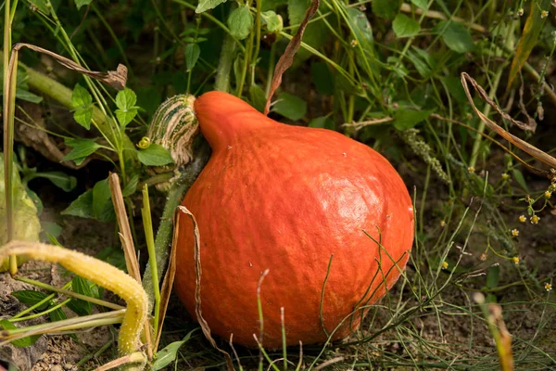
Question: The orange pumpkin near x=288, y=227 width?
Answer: 17.5 cm

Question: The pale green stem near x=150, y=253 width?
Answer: 0.5 cm

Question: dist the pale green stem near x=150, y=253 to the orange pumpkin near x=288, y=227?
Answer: 10.6 cm

